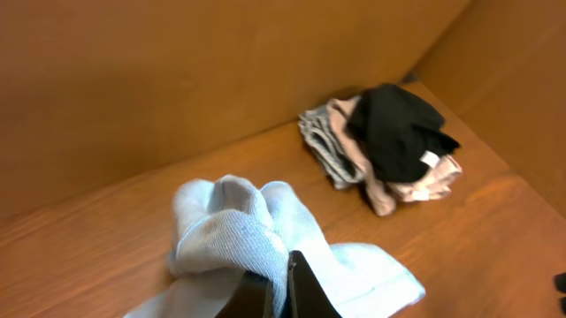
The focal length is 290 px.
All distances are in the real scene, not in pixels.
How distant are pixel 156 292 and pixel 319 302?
47.0 centimetres

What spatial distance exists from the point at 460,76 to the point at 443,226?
0.469m

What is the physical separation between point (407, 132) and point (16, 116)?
0.579 meters

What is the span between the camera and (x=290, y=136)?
68.9cm

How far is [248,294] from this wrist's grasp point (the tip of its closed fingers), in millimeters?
33

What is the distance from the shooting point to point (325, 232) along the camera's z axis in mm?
571

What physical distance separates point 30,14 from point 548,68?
949 mm

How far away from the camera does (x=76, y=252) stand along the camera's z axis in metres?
0.450

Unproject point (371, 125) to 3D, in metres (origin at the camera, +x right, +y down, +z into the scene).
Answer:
(0.165, -0.065, 0.541)

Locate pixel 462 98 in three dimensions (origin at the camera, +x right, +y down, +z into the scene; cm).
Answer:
(53.7, -18.6, 85.6)

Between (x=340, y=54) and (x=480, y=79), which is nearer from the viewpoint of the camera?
(x=340, y=54)

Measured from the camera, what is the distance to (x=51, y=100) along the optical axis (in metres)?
0.315

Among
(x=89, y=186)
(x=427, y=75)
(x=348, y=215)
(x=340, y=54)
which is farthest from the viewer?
(x=427, y=75)

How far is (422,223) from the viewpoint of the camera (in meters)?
0.639

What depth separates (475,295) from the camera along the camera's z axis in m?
0.571

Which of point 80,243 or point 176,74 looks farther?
point 80,243

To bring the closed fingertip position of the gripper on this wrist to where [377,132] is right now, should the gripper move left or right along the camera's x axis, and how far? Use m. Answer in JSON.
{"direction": "right", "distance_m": 0.175}

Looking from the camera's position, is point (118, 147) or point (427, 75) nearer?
point (118, 147)

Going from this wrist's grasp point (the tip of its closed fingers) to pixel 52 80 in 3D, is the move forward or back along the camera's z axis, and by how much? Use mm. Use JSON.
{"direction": "forward", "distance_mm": 201}

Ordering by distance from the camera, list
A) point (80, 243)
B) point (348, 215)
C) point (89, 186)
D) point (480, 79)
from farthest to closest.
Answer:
point (480, 79) > point (348, 215) > point (89, 186) > point (80, 243)

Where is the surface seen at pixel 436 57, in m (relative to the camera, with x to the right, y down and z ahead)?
(0.469, -0.316, 0.878)

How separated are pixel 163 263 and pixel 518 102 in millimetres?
916

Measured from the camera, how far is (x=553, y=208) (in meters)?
0.766

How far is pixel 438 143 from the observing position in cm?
60.6

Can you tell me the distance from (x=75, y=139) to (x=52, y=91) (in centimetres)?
9.4

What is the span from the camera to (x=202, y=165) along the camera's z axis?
588mm

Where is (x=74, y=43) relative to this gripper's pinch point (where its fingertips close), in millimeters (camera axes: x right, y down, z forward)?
(-203, -147, 181)
